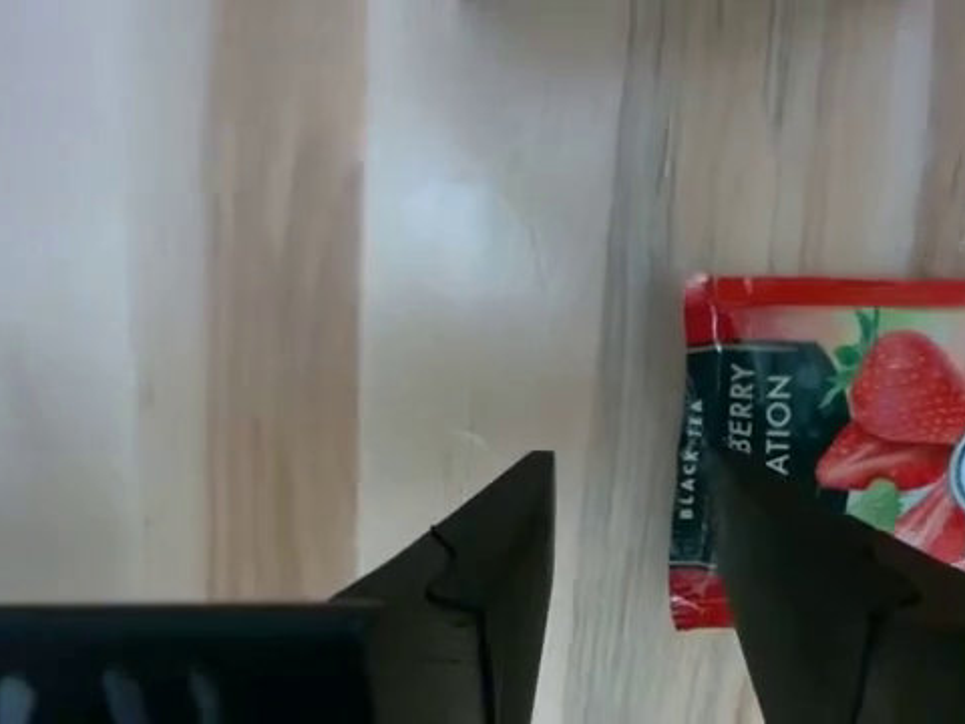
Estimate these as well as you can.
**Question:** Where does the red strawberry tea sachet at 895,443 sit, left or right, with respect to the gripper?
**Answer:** right

